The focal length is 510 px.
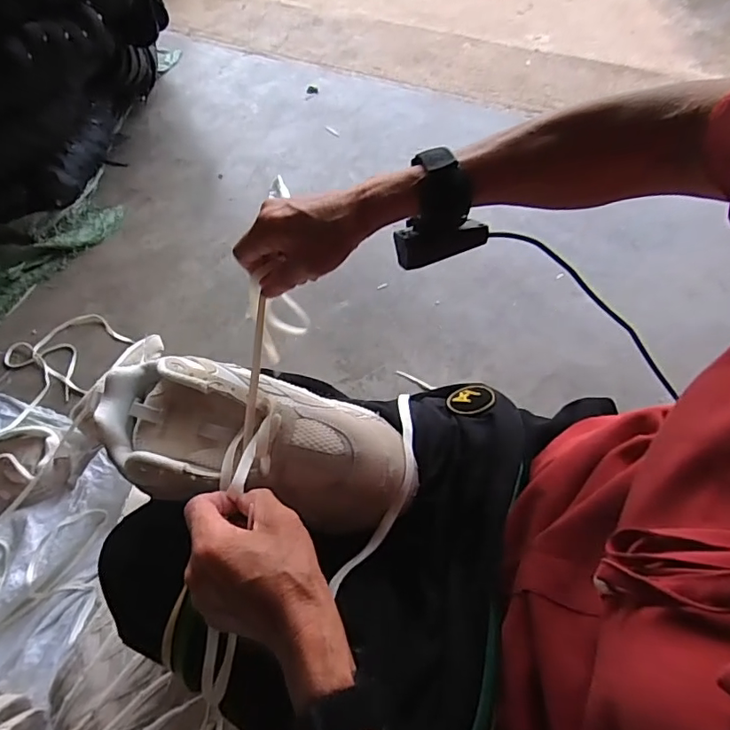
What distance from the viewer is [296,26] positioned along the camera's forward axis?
1.955m

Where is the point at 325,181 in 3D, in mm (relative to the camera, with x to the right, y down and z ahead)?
(-124, -558, 1500)

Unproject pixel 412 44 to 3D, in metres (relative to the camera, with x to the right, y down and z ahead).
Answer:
(0.169, -1.210, 1.868)

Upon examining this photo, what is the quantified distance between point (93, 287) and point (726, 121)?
1.346 m

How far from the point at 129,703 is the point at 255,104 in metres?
1.696

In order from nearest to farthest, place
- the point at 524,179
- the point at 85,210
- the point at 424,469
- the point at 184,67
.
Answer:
the point at 524,179 → the point at 424,469 → the point at 85,210 → the point at 184,67

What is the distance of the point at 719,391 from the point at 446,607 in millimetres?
228

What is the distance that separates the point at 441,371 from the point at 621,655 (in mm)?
894

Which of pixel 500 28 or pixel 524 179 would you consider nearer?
pixel 524 179

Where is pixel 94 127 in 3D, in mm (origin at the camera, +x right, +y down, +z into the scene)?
(-838, -735, 1455)

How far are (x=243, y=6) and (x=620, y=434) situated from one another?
2.391m

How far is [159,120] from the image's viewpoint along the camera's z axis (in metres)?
1.659

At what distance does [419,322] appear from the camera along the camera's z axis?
1187mm

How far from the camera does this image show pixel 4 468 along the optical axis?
92.9cm

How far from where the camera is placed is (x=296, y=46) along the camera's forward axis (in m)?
1.904

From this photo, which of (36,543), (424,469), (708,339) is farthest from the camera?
(708,339)

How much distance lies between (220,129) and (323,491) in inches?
61.83

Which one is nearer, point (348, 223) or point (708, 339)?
point (348, 223)

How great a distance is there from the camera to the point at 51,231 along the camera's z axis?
1.337m

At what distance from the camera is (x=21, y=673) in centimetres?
83.4

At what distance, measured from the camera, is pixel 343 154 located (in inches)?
62.48

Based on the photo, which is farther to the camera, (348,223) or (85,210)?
(85,210)

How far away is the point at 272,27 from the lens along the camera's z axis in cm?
194.6
